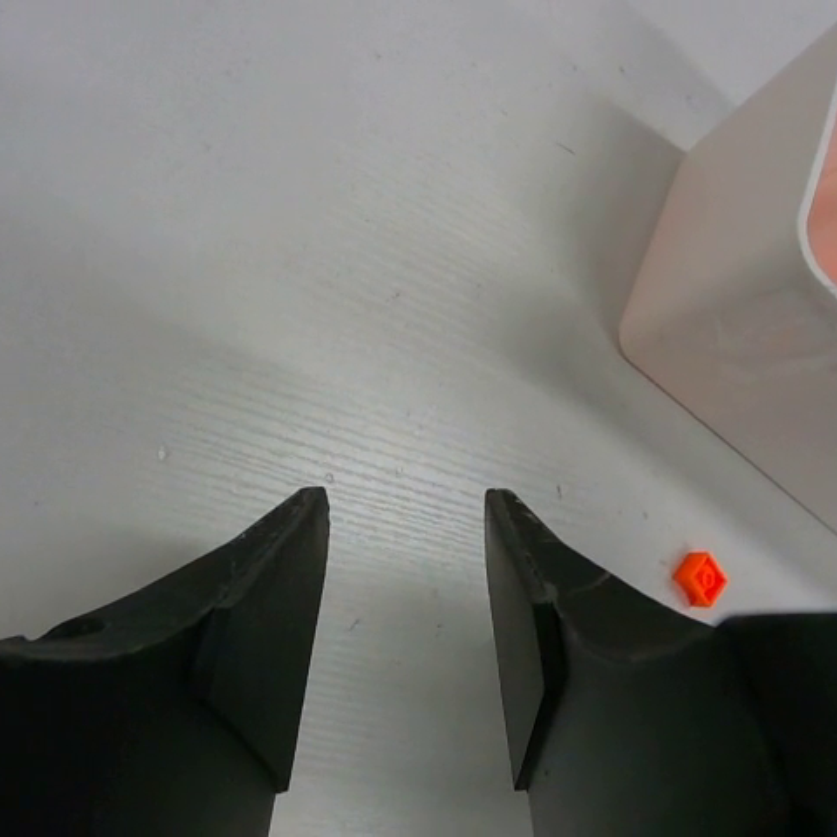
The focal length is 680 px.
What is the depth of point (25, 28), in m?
0.19
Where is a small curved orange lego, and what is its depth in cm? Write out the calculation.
Position in the image: (700, 574)
Endpoints: (687, 556), (715, 601)
Apparent span = √((715 - 687)² + (601 - 556)²) = 53 px
Real span ≈ 2.1 cm
Depth = focal length × real span / apparent span = 680 × 2.1 / 53 = 26.9 cm
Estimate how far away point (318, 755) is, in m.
0.19
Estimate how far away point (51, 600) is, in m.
0.17
